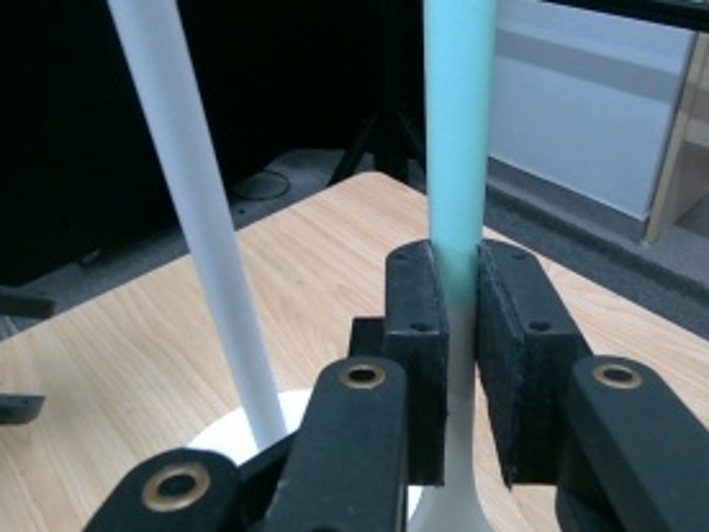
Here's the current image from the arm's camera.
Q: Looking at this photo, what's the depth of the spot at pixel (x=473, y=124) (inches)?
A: 3.3 in, roughly.
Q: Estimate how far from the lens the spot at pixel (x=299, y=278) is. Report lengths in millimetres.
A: That's 587 mm.
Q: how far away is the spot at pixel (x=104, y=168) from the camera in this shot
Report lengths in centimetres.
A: Somewhere near 151.2 cm.
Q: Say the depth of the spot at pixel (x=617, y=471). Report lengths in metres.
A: That's 0.055 m.
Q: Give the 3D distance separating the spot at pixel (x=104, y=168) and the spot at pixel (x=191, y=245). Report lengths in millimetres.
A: Best guess: 1433 mm.
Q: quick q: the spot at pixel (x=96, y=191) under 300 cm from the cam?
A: yes
